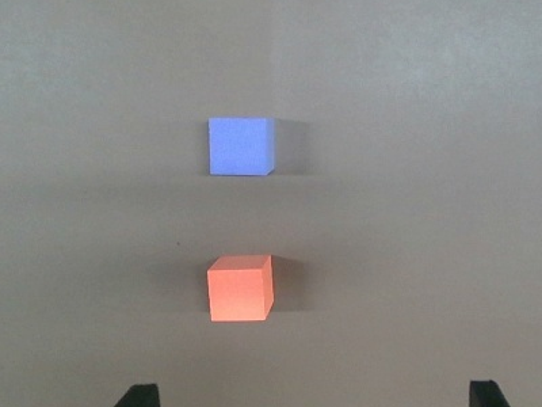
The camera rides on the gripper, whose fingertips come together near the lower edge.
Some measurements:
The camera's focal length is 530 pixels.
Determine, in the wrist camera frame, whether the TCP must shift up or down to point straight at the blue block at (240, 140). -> up
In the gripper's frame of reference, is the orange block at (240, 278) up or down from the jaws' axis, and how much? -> down 7.6 cm
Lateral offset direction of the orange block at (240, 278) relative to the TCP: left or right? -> left
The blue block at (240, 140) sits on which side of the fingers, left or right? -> left
